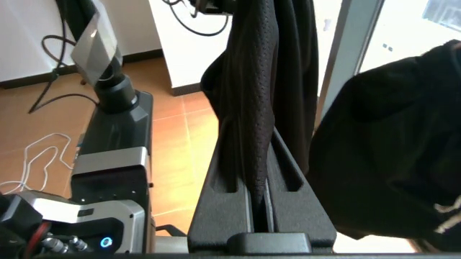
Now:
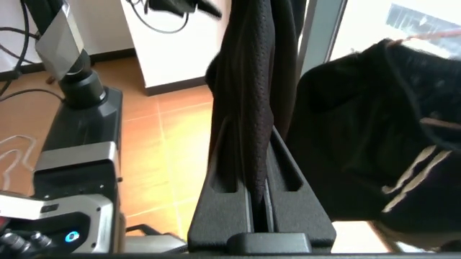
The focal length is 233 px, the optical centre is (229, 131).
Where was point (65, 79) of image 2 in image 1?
[98, 85]
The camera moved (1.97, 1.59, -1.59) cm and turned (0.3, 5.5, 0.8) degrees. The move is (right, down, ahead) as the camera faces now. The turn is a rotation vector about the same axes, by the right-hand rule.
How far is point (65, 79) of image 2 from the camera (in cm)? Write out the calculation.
In image 1: (98, 85)
Lens distortion: small
Corrected for the turn = (98, 85) rotated by (-0.3, -5.5, -0.8) degrees = (66, 86)
Parallax in y = 86 − 79 = 7 px, too small to triangulate
Depth ≈ 49.5 cm
